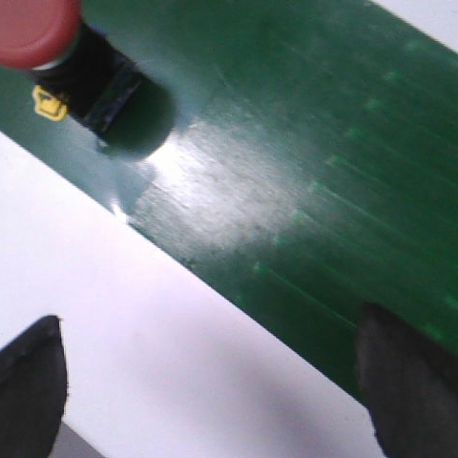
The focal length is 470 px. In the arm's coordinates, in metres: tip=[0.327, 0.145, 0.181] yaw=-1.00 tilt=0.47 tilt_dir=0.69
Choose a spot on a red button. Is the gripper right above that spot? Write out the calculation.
Red button: pixel (21, 33)
Spot straight below the gripper: (230, 311)
Error right in the image ≈ -0.062 m
Error up in the image ≈ 0.097 m
Image right, in the arm's axes = (cos(yaw), sin(yaw)) = (cos(-1.00), sin(-1.00)) = (0.540, -0.841)
Image up, in the arm's axes = (-sin(yaw), cos(yaw)) = (0.841, 0.540)
Move = error right × image right + error up × image up = -0.062 × (0.540, -0.841) + 0.097 × (0.841, 0.540) = (0.048, 0.105) m
New position = tip + move = (0.327, 0.145) + (0.048, 0.105) = (0.375, 0.250) m
Length of the move = √(0.048² + 0.105²) = 0.115 m
Lined up (within 0.02 m)? 0.115 ≥ 0.02, so no
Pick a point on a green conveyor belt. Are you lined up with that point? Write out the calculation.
Green conveyor belt: pixel (330, 176)
Spot straight below the gripper: (230, 311)
Error right in the image ≈ 0.046 m
Error up in the image ≈ 0.059 m
Image right, in the arm's axes = (cos(yaw), sin(yaw)) = (cos(-1.00), sin(-1.00)) = (0.540, -0.841)
Image up, in the arm's axes = (-sin(yaw), cos(yaw)) = (0.841, 0.540)
Move = error right × image right + error up × image up = 0.046 × (0.540, -0.841) + 0.059 × (0.841, 0.540) = (0.074, -0.007) m
New position = tip + move = (0.327, 0.145) + (0.074, -0.007) = (0.401, 0.138) m
Length of the move = √(0.074² + (-0.007)²) = 0.074 m
Lined up (within 0.02 m)? 0.074 ≥ 0.02, so no
